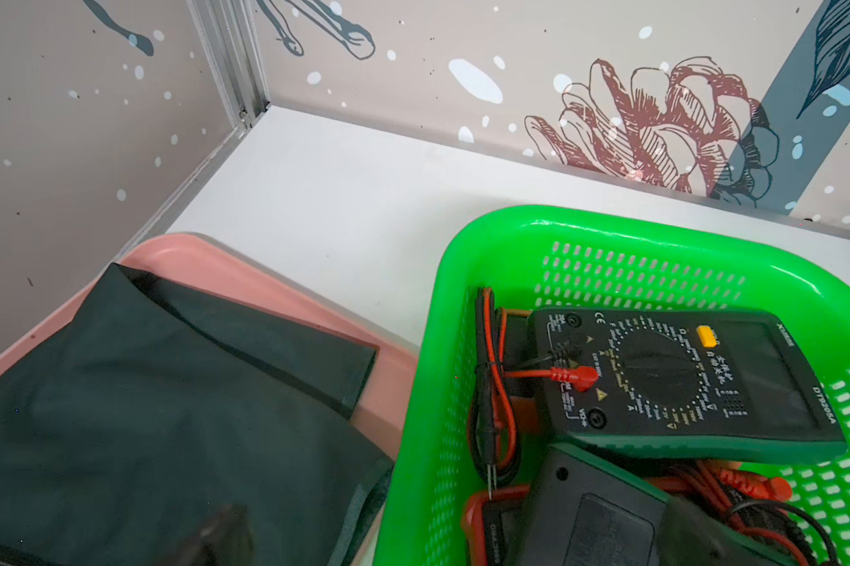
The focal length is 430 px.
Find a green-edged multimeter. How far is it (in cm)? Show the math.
Location: (709, 387)
Opposite edges: (686, 457), (688, 311)
Size in pixels = sqrt((688 - 686)**2 + (457 - 311)**2) = 146 px
Physical size ~ 8.2 cm
Depth = focal length * physical size / size in pixels = 430 * 8.2 / 146 = 24.2 cm
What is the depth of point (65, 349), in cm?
27.8
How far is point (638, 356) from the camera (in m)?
0.24
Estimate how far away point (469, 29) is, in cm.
43.2
